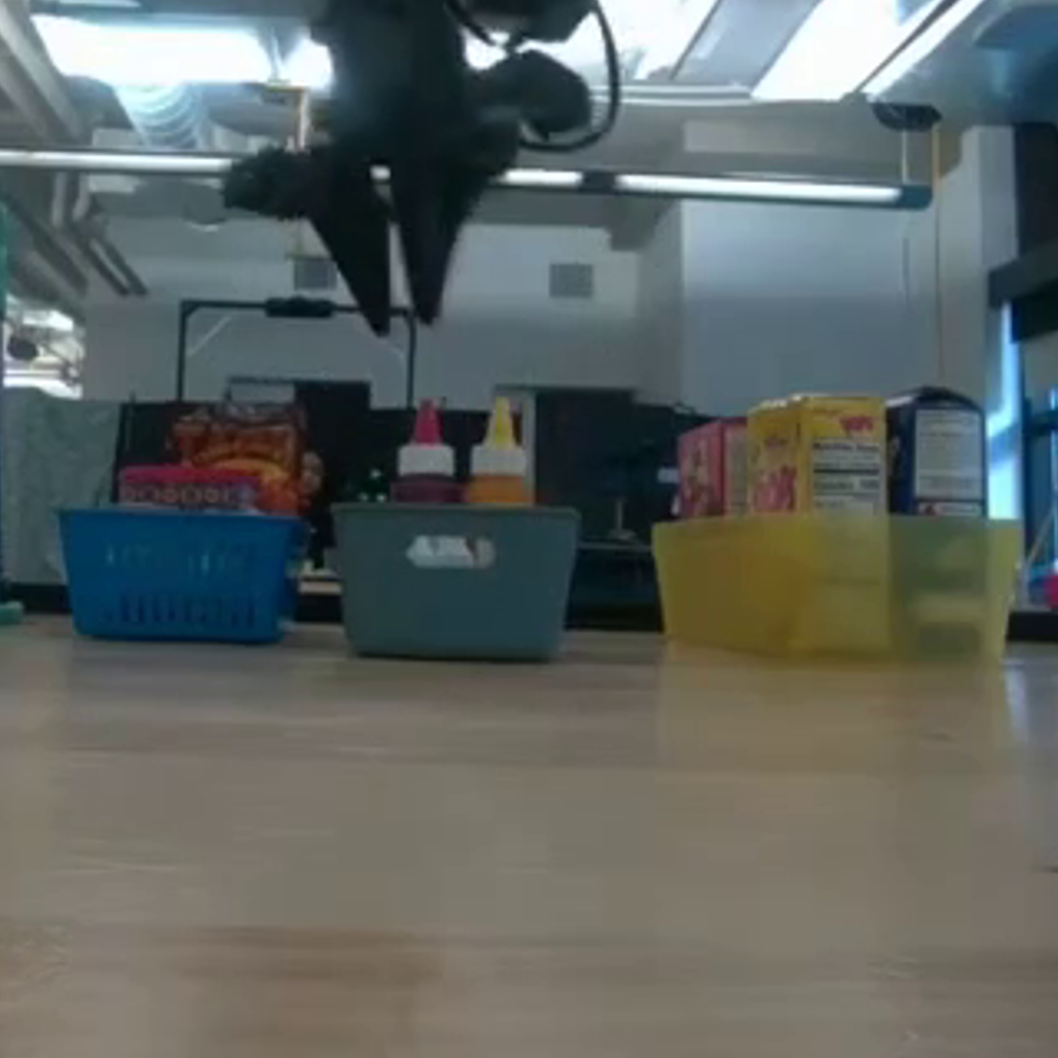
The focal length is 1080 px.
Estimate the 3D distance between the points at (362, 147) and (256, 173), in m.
0.054
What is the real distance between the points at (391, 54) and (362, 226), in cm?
7.6
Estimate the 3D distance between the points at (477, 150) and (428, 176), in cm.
2.7
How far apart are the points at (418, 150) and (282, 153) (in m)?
0.094
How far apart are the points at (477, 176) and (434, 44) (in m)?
0.063
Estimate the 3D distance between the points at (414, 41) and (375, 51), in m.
0.018
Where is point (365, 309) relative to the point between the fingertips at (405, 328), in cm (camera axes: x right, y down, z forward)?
-1.8, -0.9, 0.3
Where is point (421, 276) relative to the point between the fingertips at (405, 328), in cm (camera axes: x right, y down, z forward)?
0.7, -2.1, -2.0
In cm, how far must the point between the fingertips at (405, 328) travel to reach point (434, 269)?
3.1
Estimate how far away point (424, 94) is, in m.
0.476
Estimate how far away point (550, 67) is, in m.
0.429
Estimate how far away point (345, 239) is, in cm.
48.9
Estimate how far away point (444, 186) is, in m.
0.485
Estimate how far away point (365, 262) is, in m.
0.497
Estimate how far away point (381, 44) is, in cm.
47.4
